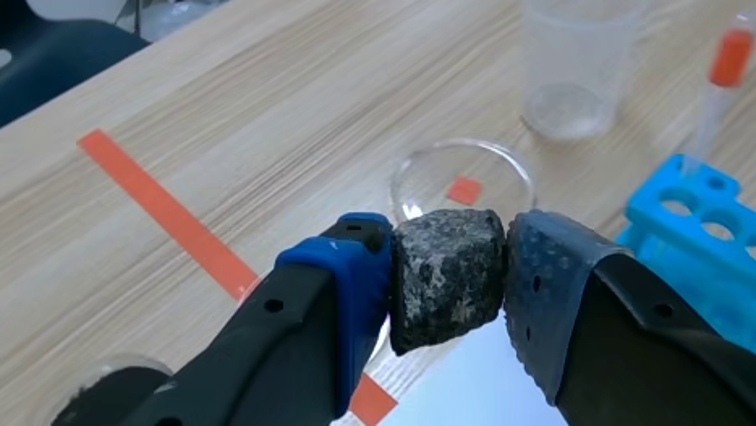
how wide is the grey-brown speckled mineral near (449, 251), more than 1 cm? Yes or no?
Yes.
